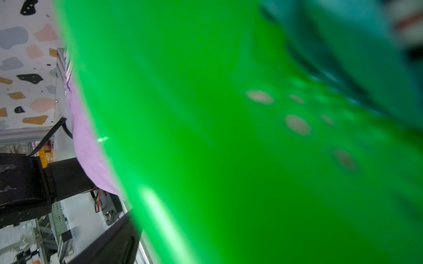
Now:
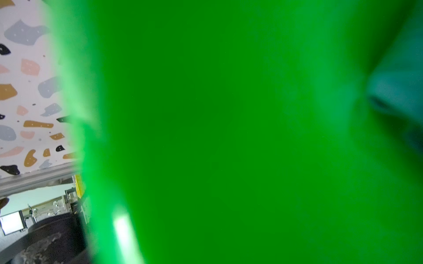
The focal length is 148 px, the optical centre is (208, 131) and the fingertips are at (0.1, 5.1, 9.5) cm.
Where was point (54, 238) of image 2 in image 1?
[7, 167]
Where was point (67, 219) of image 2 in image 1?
[22, 156]
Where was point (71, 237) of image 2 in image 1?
[25, 170]
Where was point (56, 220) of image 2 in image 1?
[12, 156]
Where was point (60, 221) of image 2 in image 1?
[14, 155]
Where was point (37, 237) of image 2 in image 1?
out of view
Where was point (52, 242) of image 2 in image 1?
[5, 170]
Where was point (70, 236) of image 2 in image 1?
[24, 169]
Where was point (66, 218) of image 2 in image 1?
[21, 155]
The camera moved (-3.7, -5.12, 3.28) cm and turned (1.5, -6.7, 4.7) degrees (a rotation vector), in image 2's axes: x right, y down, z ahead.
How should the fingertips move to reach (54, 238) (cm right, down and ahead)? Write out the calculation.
Match in image 1: (7, 167)
Lens distortion: small, but non-square pixels can throw off triangulation
Depth by eye ≈ 19.2 cm
Right of the camera ≈ -20.1 cm
Down from the camera ≈ 13.0 cm
Offset = (right, down, depth) - fingertips = (-20.1, 13.0, 19.2) - (0.1, 5.1, 9.5) = (-20.2, 7.9, 9.7) cm
If I closed now, would that point be between the fingertips? no
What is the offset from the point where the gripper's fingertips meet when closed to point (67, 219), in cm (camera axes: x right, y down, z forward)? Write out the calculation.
Match in image 1: (22, 156)
Lens distortion: small, but non-square pixels can throw off triangulation
Depth by eye ≈ 21.6 cm
Right of the camera ≈ -20.6 cm
Down from the camera ≈ 12.0 cm
Offset = (right, down, depth) - fingertips = (-20.6, 12.0, 21.6) - (0.1, 5.1, 9.5) = (-20.7, 6.9, 12.1) cm
If I closed now, would that point be between the fingertips? no
